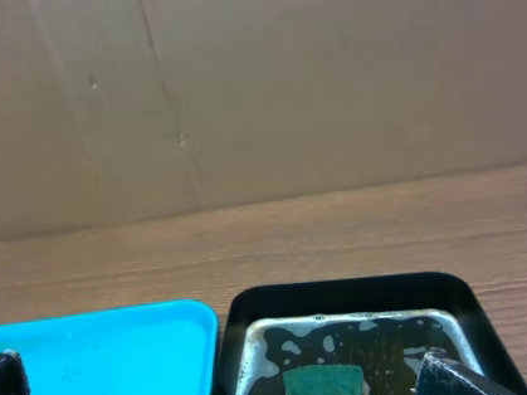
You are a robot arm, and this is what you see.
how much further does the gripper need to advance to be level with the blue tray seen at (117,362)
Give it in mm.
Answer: I'd say 217mm.
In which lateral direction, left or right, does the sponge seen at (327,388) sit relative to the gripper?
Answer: Going by the photo, right.
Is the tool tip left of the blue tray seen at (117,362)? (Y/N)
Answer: N.
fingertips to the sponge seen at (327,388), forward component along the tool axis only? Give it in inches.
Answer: 5.0in or so.
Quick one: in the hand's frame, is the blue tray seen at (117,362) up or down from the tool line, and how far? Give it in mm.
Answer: Move 201mm down.
